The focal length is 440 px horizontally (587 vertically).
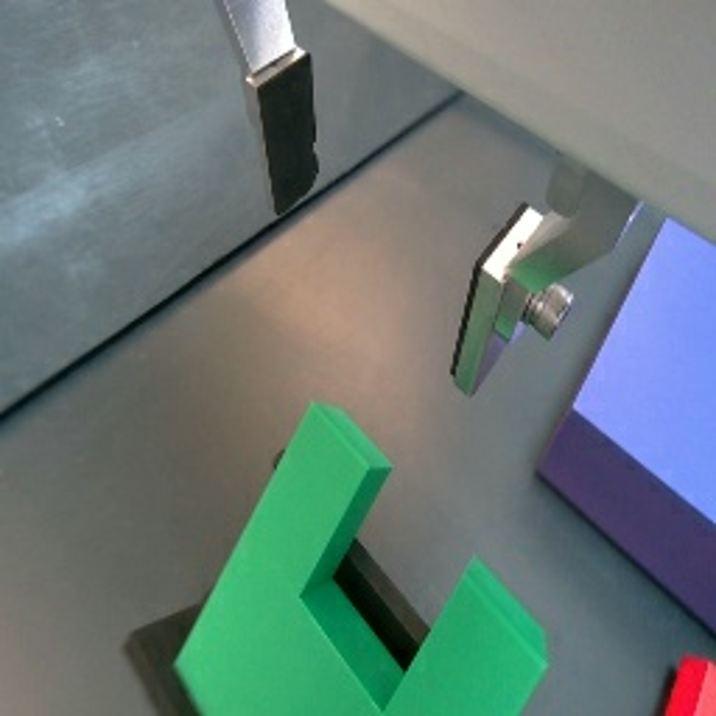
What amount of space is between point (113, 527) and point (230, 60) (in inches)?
10.65

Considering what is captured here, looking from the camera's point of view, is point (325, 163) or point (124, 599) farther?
point (325, 163)

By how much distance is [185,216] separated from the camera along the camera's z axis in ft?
1.034

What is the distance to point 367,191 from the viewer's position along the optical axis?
1.301 ft

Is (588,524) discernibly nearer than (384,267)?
Yes

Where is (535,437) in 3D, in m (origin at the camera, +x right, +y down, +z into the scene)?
(0.119, 0.039, 0.280)

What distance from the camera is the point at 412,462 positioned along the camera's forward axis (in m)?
0.264

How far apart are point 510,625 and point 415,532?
0.369 feet

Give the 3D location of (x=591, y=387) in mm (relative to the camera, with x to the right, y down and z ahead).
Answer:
(129, 12, 232)

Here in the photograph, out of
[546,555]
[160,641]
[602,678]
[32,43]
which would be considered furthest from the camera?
[32,43]

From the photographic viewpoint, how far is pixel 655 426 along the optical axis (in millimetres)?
223

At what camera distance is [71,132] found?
277 mm

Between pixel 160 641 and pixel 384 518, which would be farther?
pixel 384 518

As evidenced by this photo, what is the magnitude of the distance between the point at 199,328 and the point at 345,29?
0.261m

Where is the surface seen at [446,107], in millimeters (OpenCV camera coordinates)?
(107, -210, 486)

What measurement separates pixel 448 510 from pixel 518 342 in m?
0.122

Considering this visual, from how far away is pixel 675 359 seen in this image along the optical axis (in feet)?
0.812

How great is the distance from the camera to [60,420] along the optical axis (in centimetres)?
26.0

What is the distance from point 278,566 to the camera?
163mm

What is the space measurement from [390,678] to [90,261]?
25.7 centimetres

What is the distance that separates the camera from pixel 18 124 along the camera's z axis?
26.2 cm

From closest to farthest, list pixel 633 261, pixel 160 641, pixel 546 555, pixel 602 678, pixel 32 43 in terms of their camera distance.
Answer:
pixel 160 641 < pixel 602 678 < pixel 546 555 < pixel 32 43 < pixel 633 261

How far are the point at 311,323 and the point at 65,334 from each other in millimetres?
156
